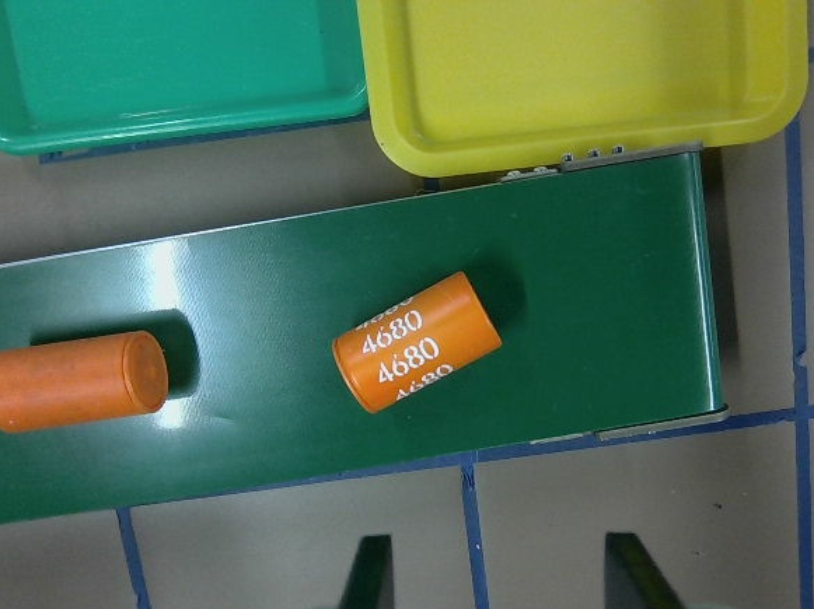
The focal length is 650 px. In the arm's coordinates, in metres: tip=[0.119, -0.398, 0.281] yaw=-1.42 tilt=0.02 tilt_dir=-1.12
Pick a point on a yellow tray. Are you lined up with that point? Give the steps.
Yellow tray: at (485, 84)
Where the gripper would land: (465, 394)
Gap right in the picture ≈ 0.018 m
Gap up in the picture ≈ 0.190 m
Picture right, in the arm's axes = (cos(yaw), sin(yaw)) = (cos(-1.42), sin(-1.42)) = (0.150, -0.989)
Picture up, in the arm's axes = (-sin(yaw), cos(yaw)) = (0.989, 0.150)
Move = gap right * picture right + gap up * picture up = 0.018 * (0.150, -0.989) + 0.190 * (0.989, 0.150) = (0.191, 0.011) m
New position = tip + move = (0.119, -0.398) + (0.191, 0.011) = (0.310, -0.387) m
Length of the move = sqrt(0.191^2 + 0.011^2) = 0.191 m
Lined up (within 0.02 m)? 0.191 >= 0.02, so no
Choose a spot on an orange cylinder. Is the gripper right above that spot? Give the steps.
Orange cylinder: at (436, 332)
Where the gripper would land: (465, 394)
Gap right in the picture ≈ -0.016 m
Gap up in the picture ≈ 0.041 m
Picture right, in the arm's axes = (cos(yaw), sin(yaw)) = (cos(-1.42), sin(-1.42)) = (0.150, -0.989)
Picture up, in the arm's axes = (-sin(yaw), cos(yaw)) = (0.989, 0.150)
Move = gap right * picture right + gap up * picture up = -0.016 * (0.150, -0.989) + 0.041 * (0.989, 0.150) = (0.038, 0.022) m
New position = tip + move = (0.119, -0.398) + (0.038, 0.022) = (0.157, -0.376) m
Length of the move = sqrt(0.038^2 + 0.022^2) = 0.044 m
Lined up (within 0.02 m)? 0.044 >= 0.02, so no
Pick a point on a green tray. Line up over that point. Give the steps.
Green tray: at (584, 262)
Where the gripper would land: (465, 394)
Gap right in the picture ≈ 0.068 m
Gap up in the picture ≈ 0.076 m
Picture right, in the arm's axes = (cos(yaw), sin(yaw)) = (cos(-1.42), sin(-1.42)) = (0.150, -0.989)
Picture up, in the arm's axes = (-sin(yaw), cos(yaw)) = (0.989, 0.150)
Move = gap right * picture right + gap up * picture up = 0.068 * (0.150, -0.989) + 0.076 * (0.989, 0.150) = (0.085, -0.056) m
New position = tip + move = (0.119, -0.398) + (0.085, -0.056) = (0.204, -0.454) m
Length of the move = sqrt(0.085^2 + (-0.056)^2) = 0.102 m
Lined up before the move (within 0.02 m)? 0.102 >= 0.02, so no
